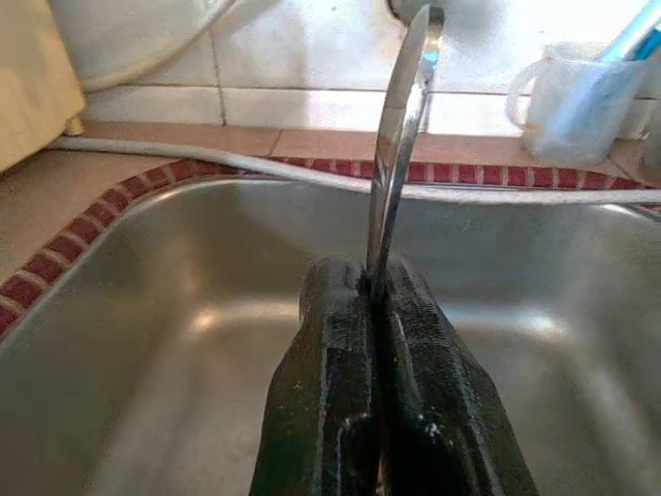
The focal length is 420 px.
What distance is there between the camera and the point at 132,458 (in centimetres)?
28.8

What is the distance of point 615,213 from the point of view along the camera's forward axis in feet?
0.991

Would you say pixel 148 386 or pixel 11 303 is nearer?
pixel 11 303

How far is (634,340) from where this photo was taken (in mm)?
312

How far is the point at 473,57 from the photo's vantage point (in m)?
0.345

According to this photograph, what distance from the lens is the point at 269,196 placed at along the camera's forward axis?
0.340m

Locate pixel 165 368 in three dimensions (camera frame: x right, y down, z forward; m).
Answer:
(-0.140, 0.100, 0.342)

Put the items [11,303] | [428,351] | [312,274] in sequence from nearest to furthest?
[428,351] → [312,274] → [11,303]

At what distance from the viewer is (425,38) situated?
0.243 ft

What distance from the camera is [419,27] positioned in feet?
0.264

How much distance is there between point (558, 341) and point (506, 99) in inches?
8.60

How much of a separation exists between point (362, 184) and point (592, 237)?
0.592 feet

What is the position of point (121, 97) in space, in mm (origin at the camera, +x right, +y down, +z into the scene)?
(-200, -140, 388)

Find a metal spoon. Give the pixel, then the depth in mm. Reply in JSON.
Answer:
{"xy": [399, 144], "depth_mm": 74}

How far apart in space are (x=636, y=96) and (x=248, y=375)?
38.0cm

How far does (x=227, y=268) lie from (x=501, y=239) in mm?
234

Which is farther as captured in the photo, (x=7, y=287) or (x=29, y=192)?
(x=29, y=192)

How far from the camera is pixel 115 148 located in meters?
0.347
